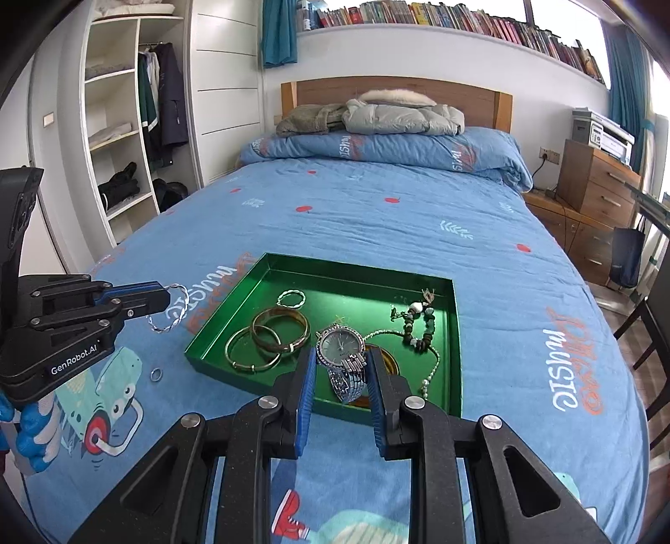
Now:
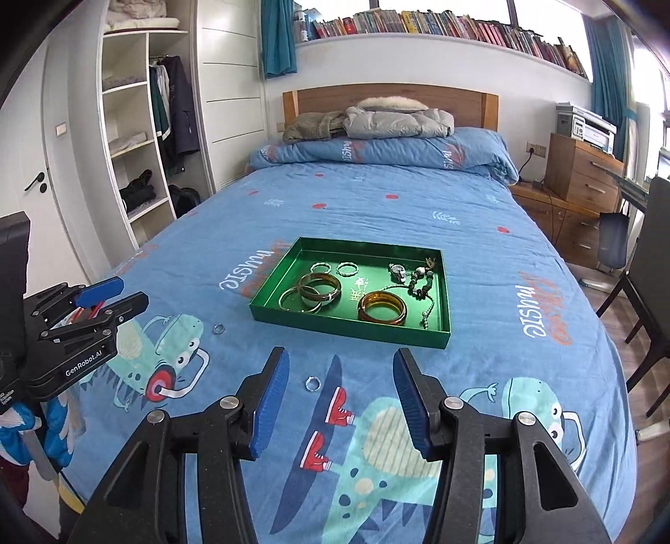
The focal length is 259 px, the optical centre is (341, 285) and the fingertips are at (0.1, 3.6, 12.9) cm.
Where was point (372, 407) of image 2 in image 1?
[334, 522]
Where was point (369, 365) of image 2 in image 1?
[337, 462]
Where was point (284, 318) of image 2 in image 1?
[227, 377]
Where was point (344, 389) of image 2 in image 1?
[297, 494]
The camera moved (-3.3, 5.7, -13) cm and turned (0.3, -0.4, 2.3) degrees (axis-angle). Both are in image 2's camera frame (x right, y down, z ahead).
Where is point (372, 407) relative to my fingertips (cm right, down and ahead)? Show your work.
Match in image 1: (334, 522)
Lens distortion: too large to triangulate
Depth ≈ 28.0 cm
Right of the camera ≈ 3.7 cm
Down from the camera ≈ 14.5 cm
Offset = (right, down, depth) - fingertips = (3.7, 14.5, 28.0) - (0.1, 3.6, 12.9) = (3.6, 10.9, 15.1) cm
Between the fingers? no
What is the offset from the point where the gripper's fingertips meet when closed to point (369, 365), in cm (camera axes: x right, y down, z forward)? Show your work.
Match in image 1: (337, 462)
Lens distortion: too large to triangulate
Depth ≈ 32.6 cm
Right of the camera ≈ 3.7 cm
Down from the camera ≈ 10.5 cm
Offset = (right, down, depth) - fingertips = (3.7, 10.5, 32.6) - (0.1, 3.6, 12.9) = (3.6, 6.9, 19.7) cm
Between the fingers? no
